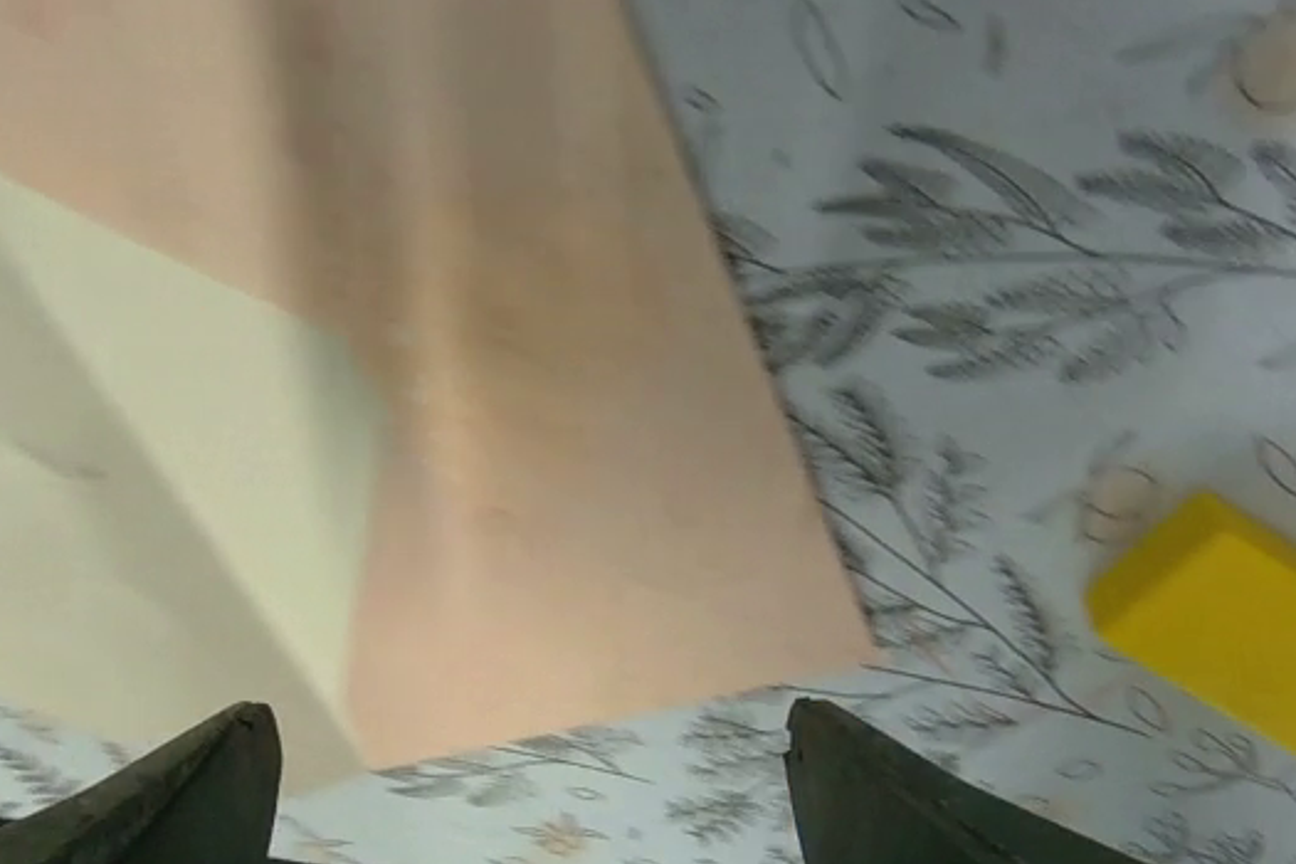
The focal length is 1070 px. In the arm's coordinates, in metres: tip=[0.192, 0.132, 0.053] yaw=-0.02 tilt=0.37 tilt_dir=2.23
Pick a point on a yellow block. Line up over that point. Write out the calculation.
Yellow block: at (1220, 606)
Going straight down, the gripper lands at: (598, 545)
Error right in the picture ≈ 0.096 m
Error up in the picture ≈ 0.008 m (as if seen from straight overhead; perspective puts the point's pixel below the landing spot)
Picture right, in the arm's axes = (cos(yaw), sin(yaw)) = (cos(-0.02), sin(-0.02)) = (1.000, -0.020)
Picture up, in the arm's axes = (-sin(yaw), cos(yaw)) = (0.020, 1.000)
Move = error right * picture right + error up * picture up = 0.096 * (1.000, -0.020) + 0.008 * (0.020, 1.000) = (0.096, 0.006) m
New position = tip + move = (0.192, 0.132) + (0.096, 0.006) = (0.288, 0.138) m
Length of the move = sqrt(0.096^2 + 0.006^2) = 0.096 m
Lined up already (within 0.02 m)? 0.096 >= 0.02, so no
